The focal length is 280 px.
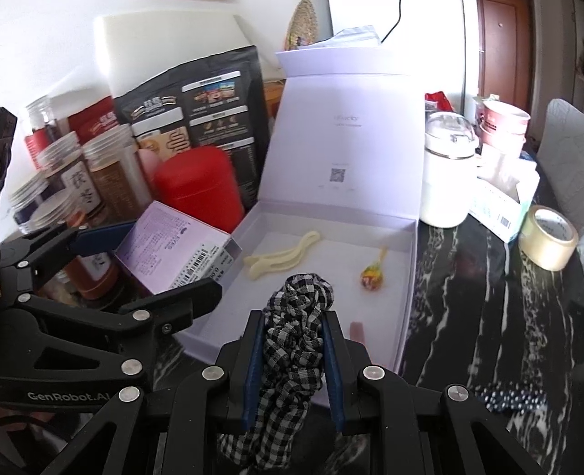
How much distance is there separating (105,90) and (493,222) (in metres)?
0.656

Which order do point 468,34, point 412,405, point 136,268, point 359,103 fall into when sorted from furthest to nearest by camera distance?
point 468,34 → point 359,103 → point 136,268 → point 412,405

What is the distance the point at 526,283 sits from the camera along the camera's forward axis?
27.9 cm

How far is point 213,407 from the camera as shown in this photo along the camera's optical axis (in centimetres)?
6.5

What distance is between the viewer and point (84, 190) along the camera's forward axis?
25.8cm

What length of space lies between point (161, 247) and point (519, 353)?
1.170 ft

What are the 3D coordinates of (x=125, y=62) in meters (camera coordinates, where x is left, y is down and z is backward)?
(0.281, -0.296, -0.343)

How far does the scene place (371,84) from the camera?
363mm

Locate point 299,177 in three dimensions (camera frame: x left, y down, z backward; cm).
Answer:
(-1.0, -8.3, -38.0)

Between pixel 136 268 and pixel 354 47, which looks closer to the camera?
pixel 136 268

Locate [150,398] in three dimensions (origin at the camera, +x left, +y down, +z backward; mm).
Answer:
(42, 47, -64)

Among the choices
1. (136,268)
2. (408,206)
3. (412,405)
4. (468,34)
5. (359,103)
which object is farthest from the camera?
(468,34)

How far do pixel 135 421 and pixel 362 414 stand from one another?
0.059 m

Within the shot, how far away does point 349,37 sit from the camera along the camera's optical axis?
44.8 centimetres

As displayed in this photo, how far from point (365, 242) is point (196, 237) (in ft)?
0.883

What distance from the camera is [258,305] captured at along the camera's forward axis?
0.326 metres

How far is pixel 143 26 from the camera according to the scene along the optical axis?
0.346m

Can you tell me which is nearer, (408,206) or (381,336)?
(381,336)

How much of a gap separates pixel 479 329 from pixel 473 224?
200mm

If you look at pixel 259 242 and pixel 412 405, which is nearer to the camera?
pixel 412 405

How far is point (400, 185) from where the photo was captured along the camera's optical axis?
33.0 centimetres

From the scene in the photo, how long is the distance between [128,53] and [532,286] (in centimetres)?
71.9

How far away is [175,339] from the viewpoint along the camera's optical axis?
0.988ft
